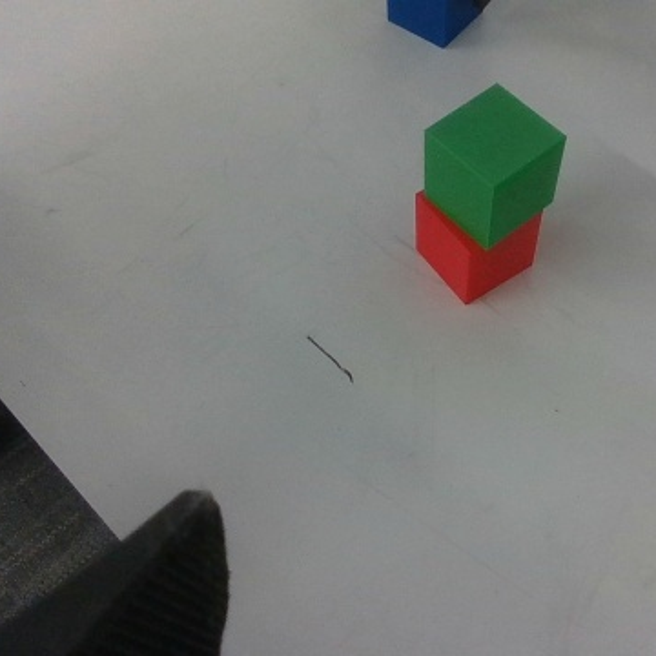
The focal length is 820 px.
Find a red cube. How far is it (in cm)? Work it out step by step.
Location: (474, 270)
Opposite edges: (415, 242), (531, 264)
Size in pixels = √((531 - 415)² + (264 - 242)²) = 118 px
Real size ≈ 6.9 cm
Depth = focal length · real size / size in pixels = 820 · 6.9 / 118 = 47.9 cm
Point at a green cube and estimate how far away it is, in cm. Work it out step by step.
Location: (494, 148)
Opposite edges: (444, 210), (538, 116)
Size in pixels = √((538 - 444)² + (210 - 116)²) = 133 px
Real size ≈ 6.8 cm
Depth = focal length · real size / size in pixels = 820 · 6.8 / 133 = 41.9 cm
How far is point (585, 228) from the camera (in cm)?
50.2
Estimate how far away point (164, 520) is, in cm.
10.2
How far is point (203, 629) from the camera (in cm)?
10.6
